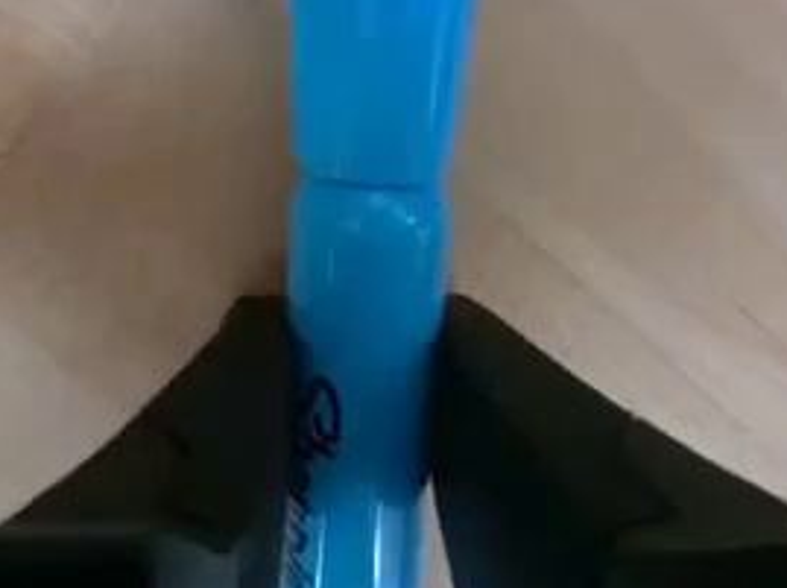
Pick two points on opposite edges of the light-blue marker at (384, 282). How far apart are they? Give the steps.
Actual size ≈ 1.6 cm
Endpoints: (289, 279), (447, 284)
Apparent size = √((447 - 289)² + (284 - 279)²) = 158 px
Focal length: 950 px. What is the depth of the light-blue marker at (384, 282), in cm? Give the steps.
Distance from the camera = focal length · actual size / apparent size = 950 · 1.6 / 158 = 9.6 cm
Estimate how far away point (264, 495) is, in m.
0.062
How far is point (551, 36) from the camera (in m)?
0.100
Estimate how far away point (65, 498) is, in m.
0.063
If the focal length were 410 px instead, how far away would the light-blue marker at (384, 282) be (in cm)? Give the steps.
Distance from the camera = focal length · actual size / apparent size = 410 · 1.6 / 158 = 4.2 cm
